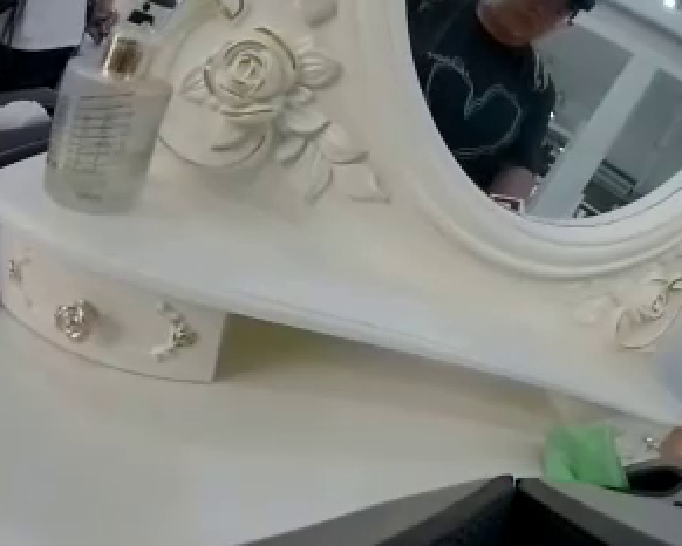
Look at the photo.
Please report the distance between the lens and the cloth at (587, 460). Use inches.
9.3 inches.
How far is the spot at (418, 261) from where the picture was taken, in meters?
0.334 meters.
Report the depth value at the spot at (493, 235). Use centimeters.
30.5 centimeters.
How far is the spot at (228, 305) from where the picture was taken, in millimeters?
214 millimeters.
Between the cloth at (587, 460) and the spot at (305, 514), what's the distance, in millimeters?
244 millimeters.
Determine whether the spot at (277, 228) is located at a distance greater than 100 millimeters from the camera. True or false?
True.
